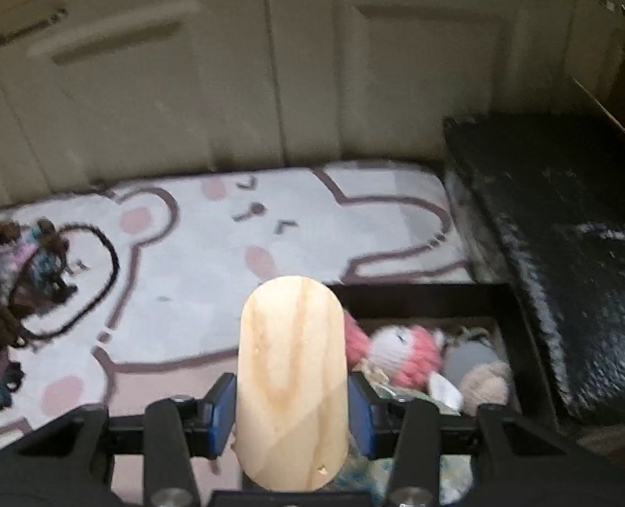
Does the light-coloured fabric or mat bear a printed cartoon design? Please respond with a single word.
Yes
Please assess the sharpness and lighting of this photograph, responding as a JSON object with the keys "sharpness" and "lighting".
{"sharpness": "somewhat soft, with limited fine detail", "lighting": "fairly dim indoor lighting, with glossy highlights on the dark surface at the right"}
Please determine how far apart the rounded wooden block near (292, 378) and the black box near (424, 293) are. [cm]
about 21 cm
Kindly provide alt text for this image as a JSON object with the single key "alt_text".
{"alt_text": "A gripper holds a pale, rounded piece of wood above a white surface with a cartoon animal print, beside a black tray of soft knitted-looking items."}
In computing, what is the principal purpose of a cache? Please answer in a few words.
Faster access to frequently used data
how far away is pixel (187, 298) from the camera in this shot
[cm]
about 37 cm
